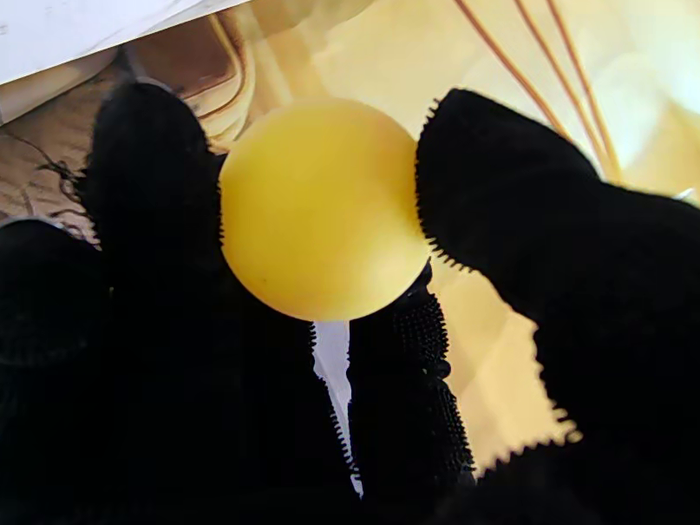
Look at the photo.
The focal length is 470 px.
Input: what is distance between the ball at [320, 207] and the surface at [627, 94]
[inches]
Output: Straight line: 27.3 in.
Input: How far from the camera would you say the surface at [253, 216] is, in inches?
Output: Maybe 3.7 in.
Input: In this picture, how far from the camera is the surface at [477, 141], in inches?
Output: It's roughly 3.1 in from the lens.
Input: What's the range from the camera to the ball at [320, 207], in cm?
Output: Its depth is about 9.3 cm.
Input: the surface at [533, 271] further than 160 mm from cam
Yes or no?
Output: no
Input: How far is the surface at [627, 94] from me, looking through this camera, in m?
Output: Somewhere near 0.649 m.
